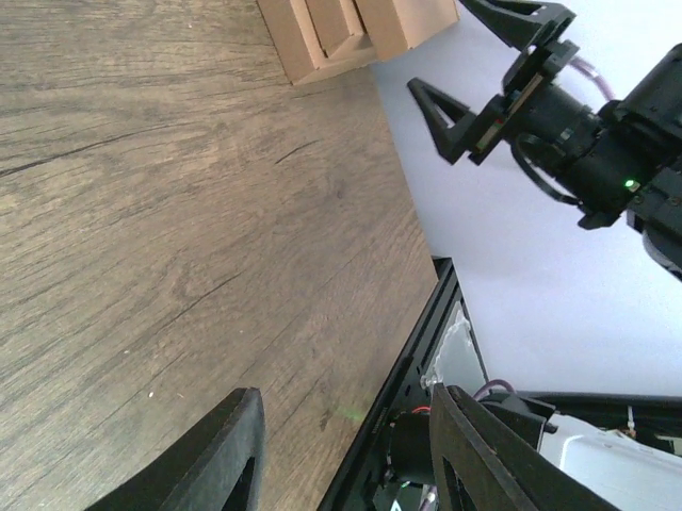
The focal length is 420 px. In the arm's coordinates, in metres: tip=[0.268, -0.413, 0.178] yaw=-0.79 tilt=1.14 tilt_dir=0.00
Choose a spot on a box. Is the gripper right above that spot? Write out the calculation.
Box: pixel (399, 26)
Where the gripper would land: (35, 394)
Error right in the picture ≈ 0.168 m
Error up in the picture ≈ 0.279 m
Picture right, in the arm's axes = (cos(yaw), sin(yaw)) = (cos(-0.79), sin(-0.79)) = (0.704, -0.710)
Picture up, in the arm's axes = (-sin(yaw), cos(yaw)) = (0.710, 0.704)
Move = error right · picture right + error up · picture up = 0.168 · (0.704, -0.710) + 0.279 · (0.710, 0.704) = (0.316, 0.077) m
Target = tip + move = (0.268, -0.413) + (0.316, 0.077) = (0.584, -0.336) m
Length of the move = √(0.316² + 0.077²) = 0.325 m
Lined up (within 0.02 m)? 0.325 ≥ 0.02, so no
